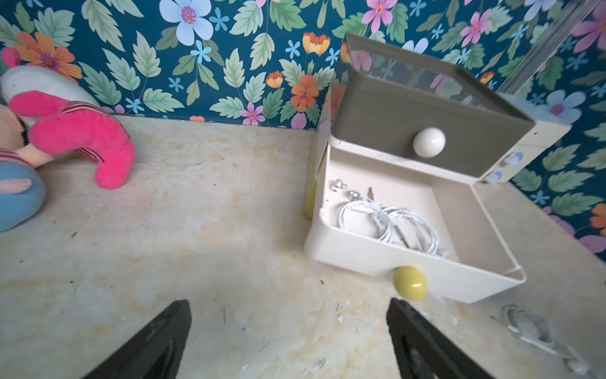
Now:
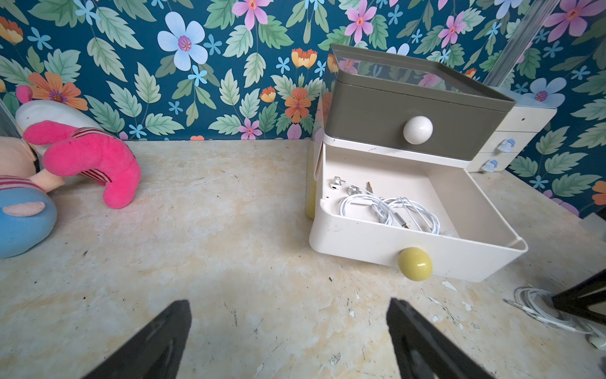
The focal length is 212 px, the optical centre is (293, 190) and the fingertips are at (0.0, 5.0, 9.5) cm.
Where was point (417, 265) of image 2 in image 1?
[412, 285]
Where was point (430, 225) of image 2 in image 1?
[429, 241]
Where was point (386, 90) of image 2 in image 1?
[400, 96]
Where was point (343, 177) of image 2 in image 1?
[345, 180]
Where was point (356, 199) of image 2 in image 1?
[356, 206]
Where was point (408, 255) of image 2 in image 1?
[404, 274]
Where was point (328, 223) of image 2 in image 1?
[326, 234]
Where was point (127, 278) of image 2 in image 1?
[116, 264]
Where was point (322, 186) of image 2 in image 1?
[323, 189]
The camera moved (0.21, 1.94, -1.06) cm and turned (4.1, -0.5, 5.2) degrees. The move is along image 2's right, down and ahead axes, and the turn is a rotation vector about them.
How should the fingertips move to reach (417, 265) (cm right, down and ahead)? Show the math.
In image 1: (412, 285)
Lens distortion: small
With the camera's turn undone = (412, 285) rotated by (-4.1, 0.5, -5.2) degrees = (428, 292)
Disparity in y = 292 - 265 = 27 px
Pixels from centre = 292 - 190 = 102 px
Depth = (focal length × move down - pixels from centre × move ahead) / disparity = (212 × 1.94 - 102 × (-1.06)) / 27 = (411.28 - (-108.12)) / 27 = 519.4 / 27 = 19.2 cm
Right of the camera ≈ 11.4 cm
Down from the camera ≈ 6.4 cm
Offset = (right, down, depth) - fingertips = (11.4, 6.4, 19.2) - (0.0, 5.0, 9.5) = (11.4, 1.4, 9.7) cm
Would the fingertips close on that exact spot? no
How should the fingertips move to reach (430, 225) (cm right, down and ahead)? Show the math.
In image 1: (429, 241)
Lens distortion: small, but non-square pixels can throw off triangulation
Estimated depth ≈ 25.8 cm
Right of the camera ≈ 16.8 cm
Down from the camera ≈ 4.0 cm
Offset = (right, down, depth) - fingertips = (16.8, 4.0, 25.8) - (0.0, 5.0, 9.5) = (16.8, -1.0, 16.3) cm
Would the fingertips close on that exact spot? no
